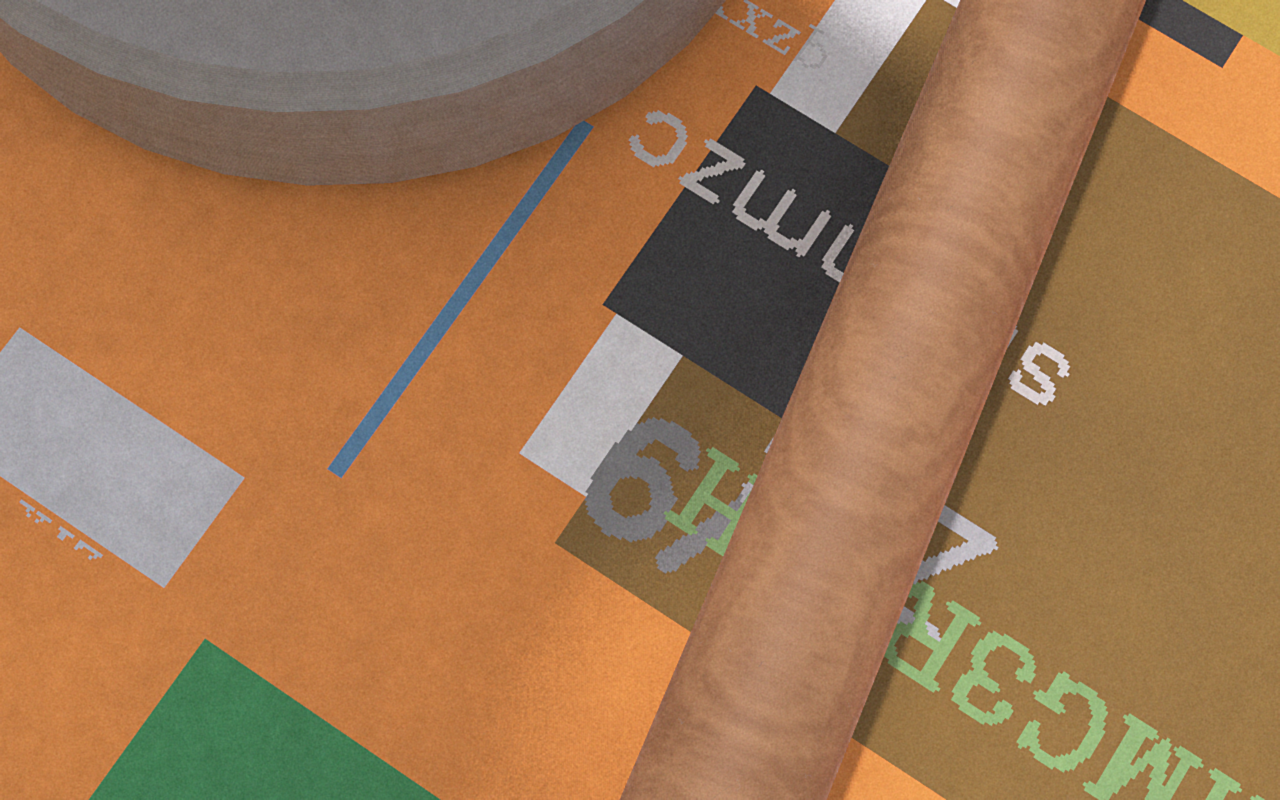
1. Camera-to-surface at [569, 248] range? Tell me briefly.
11.9 inches from the camera.
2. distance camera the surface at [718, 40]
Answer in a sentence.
I'd say 12.2 inches.
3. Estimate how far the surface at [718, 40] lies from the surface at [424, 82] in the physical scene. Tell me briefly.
Somewhere around 2.2 inches.
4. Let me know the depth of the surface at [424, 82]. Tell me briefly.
Looks like 10.7 inches.
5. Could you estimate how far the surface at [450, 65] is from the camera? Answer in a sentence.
Its depth is about 10.7 inches.
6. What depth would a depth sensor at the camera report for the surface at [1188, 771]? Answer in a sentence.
That's 11.1 inches.
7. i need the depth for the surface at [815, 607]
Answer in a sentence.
I'd say 10.3 inches.
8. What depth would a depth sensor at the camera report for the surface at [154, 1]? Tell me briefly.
Looks like 10.8 inches.
